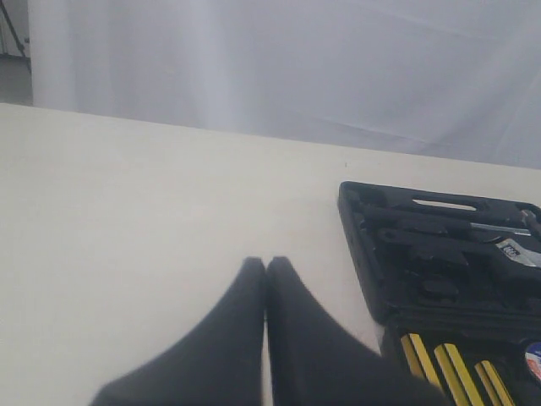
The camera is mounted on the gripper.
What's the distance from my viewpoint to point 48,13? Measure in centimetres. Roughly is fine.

approximately 81 centimetres

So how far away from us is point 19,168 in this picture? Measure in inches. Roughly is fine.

approximately 19 inches

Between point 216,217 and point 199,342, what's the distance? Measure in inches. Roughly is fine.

approximately 15 inches

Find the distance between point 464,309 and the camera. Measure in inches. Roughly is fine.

approximately 14 inches

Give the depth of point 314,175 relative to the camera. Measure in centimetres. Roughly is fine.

approximately 59 centimetres

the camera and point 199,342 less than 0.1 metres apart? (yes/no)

yes

